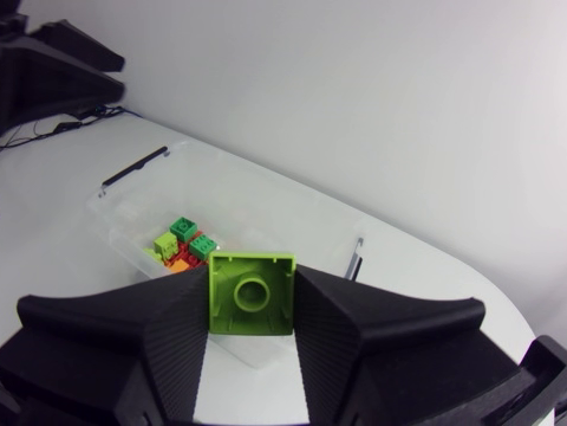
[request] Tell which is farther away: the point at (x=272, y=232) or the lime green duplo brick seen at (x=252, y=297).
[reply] point at (x=272, y=232)
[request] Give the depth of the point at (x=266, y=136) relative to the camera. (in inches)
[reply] 24.7
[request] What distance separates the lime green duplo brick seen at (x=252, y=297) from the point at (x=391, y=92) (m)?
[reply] 0.484
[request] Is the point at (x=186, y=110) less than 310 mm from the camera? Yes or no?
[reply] no
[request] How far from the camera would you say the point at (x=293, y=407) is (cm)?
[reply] 28.0
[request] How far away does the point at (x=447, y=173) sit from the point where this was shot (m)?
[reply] 0.474
